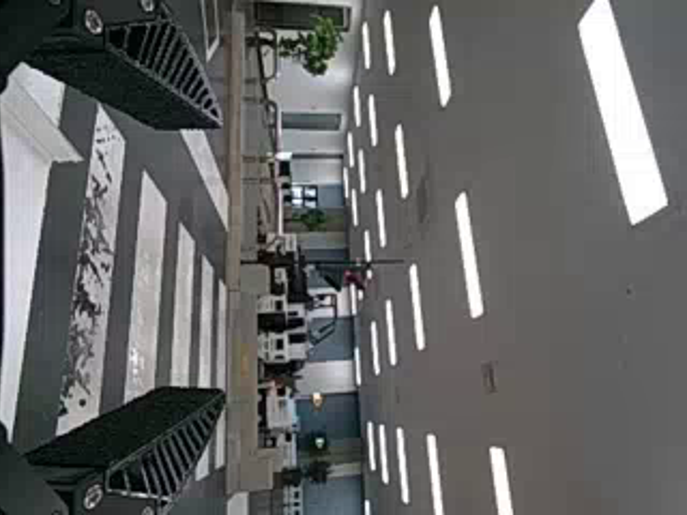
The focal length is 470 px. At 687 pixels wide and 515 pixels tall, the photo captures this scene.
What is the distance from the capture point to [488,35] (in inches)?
157.27

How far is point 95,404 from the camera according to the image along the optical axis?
2564 millimetres

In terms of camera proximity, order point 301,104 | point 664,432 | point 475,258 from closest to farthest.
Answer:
1. point 664,432
2. point 475,258
3. point 301,104

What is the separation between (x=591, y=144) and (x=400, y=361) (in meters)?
6.305

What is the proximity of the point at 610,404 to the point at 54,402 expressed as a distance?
2.721m

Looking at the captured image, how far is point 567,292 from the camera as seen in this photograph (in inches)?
109.65

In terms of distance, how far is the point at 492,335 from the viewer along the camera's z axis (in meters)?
4.051

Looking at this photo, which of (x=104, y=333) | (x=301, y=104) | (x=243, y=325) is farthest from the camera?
(x=301, y=104)

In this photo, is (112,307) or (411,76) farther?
(411,76)

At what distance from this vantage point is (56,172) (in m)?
2.254

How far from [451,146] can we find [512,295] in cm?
210.6

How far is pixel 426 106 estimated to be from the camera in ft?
20.089

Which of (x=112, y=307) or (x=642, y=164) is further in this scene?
(x=112, y=307)

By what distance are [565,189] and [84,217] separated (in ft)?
8.941

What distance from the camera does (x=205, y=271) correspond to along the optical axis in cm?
523.1

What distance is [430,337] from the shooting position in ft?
20.205

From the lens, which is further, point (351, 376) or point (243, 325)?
point (351, 376)

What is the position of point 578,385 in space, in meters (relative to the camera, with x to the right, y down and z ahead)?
(1.435, 0.782, 2.704)

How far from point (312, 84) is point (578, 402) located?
11799 mm

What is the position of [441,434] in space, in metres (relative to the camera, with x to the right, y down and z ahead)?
(1.247, 2.250, 5.815)

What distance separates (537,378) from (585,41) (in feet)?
7.321

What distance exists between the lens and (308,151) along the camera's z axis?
14.368 meters

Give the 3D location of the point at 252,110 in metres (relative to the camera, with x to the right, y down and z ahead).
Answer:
(-1.537, -2.527, 8.189)
